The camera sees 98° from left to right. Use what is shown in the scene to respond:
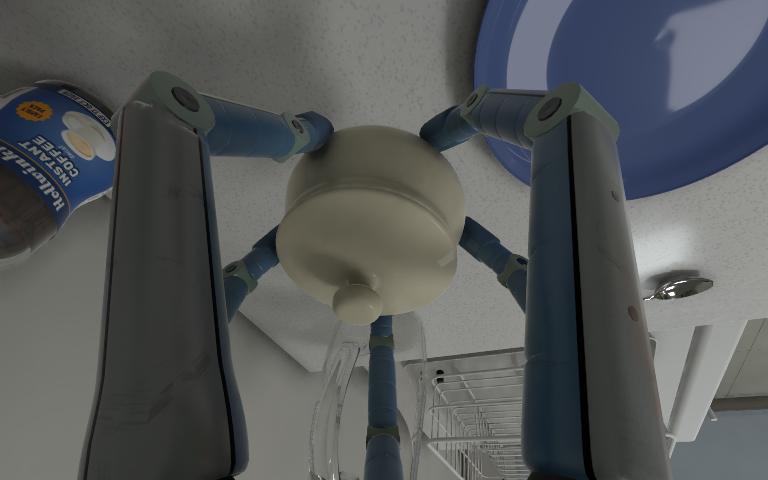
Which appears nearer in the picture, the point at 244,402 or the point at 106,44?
the point at 106,44

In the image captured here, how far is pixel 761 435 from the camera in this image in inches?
81.76

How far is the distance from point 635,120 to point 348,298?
22.5 cm

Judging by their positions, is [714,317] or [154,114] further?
[714,317]

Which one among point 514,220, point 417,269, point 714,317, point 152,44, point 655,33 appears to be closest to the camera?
point 417,269

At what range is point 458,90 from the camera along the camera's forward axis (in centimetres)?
22.3

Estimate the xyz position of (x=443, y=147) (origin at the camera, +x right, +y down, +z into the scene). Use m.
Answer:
(0.025, -0.039, 0.143)

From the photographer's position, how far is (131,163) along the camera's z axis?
0.178ft

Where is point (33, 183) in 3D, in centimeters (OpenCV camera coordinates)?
(-20.6, -3.3, 19.8)

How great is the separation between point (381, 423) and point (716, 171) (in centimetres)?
26.5

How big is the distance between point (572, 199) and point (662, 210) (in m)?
0.290

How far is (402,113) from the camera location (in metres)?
0.237

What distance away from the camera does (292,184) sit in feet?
0.480

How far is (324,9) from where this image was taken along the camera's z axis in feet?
0.653

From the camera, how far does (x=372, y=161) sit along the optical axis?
129mm

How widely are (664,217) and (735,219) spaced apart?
5.3cm

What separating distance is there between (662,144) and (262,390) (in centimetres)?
48.5

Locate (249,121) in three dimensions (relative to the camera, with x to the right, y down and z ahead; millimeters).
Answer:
(-35, -31, 87)

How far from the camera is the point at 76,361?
272 mm

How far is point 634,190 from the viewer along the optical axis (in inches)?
9.46

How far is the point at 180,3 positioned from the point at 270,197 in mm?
145

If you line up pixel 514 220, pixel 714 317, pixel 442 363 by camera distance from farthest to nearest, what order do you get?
pixel 442 363, pixel 714 317, pixel 514 220

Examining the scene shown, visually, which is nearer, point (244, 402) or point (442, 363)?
point (244, 402)
